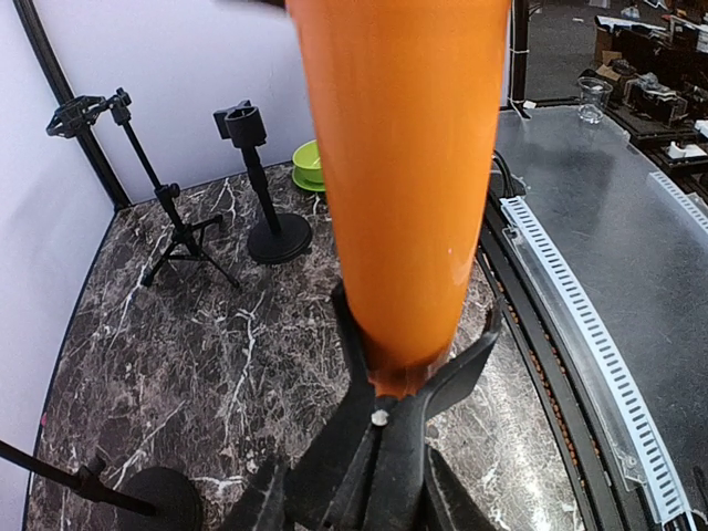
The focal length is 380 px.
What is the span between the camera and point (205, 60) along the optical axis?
671mm

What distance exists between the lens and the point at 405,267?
0.280ft

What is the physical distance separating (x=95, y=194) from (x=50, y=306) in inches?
13.02

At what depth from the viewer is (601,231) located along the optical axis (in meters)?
0.511

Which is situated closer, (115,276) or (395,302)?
(395,302)

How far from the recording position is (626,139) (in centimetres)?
67.4

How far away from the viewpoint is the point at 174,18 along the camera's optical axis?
0.592 meters

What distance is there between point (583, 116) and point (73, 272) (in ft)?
3.897

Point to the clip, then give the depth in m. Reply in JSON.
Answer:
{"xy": [387, 415], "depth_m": 0.088}

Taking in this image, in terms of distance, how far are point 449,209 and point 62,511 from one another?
586mm

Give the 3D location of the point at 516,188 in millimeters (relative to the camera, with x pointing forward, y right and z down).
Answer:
(607, 298, -137)

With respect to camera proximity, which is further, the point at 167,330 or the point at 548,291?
the point at 167,330

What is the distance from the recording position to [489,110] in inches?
2.50

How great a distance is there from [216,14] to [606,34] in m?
3.859

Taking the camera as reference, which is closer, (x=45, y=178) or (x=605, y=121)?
(x=45, y=178)

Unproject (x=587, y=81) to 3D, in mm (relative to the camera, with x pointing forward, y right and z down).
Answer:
(710, 585, -448)

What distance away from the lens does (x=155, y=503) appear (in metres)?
0.332

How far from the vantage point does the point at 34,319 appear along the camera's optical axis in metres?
0.500
